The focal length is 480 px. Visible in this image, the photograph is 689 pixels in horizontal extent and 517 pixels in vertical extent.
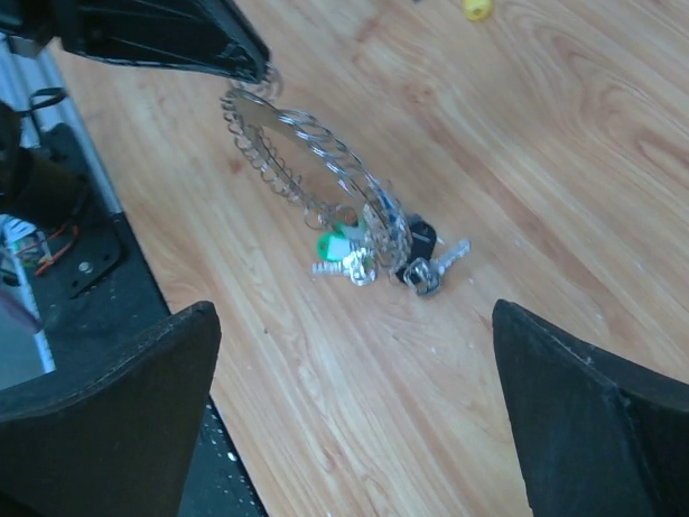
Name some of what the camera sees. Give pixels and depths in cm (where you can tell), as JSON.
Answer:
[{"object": "keyring", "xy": [318, 176]}, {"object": "keys", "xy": [381, 255]}, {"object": "bench", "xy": [616, 160], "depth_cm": 31.8}]

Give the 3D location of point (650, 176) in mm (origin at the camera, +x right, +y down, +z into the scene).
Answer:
(201, -54, 308)

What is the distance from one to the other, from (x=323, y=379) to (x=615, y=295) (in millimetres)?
202

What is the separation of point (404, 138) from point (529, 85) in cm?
10.0

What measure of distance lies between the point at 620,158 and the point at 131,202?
0.42 meters

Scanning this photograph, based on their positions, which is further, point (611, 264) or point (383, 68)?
point (383, 68)

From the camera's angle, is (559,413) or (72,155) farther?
(72,155)

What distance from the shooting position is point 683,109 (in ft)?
1.02

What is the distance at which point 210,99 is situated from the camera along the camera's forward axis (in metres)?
0.47

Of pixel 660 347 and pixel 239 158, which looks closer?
pixel 660 347

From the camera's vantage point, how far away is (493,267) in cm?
32.7

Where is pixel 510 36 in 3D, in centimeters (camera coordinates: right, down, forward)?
(13.1, -17.5, 37.3)

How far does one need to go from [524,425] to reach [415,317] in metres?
0.25

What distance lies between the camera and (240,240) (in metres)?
0.41

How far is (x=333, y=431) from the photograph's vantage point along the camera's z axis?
33.3 centimetres

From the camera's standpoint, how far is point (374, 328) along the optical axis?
0.34 metres

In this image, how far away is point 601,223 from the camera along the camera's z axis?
0.31m

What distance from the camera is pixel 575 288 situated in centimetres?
30.5
